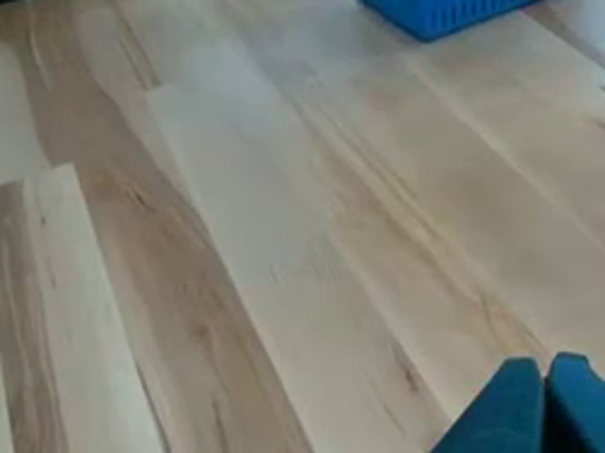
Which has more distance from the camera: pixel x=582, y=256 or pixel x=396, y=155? Pixel x=396, y=155
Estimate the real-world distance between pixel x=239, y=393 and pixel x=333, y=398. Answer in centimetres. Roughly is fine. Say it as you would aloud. Three centimetres
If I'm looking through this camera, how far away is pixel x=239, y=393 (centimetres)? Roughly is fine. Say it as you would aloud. Twenty-eight centimetres
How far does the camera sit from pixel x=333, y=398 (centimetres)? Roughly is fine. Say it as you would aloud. Twenty-seven centimetres
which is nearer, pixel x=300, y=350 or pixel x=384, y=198 Pixel x=300, y=350
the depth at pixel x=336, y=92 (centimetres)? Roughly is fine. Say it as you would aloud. Forty-three centimetres
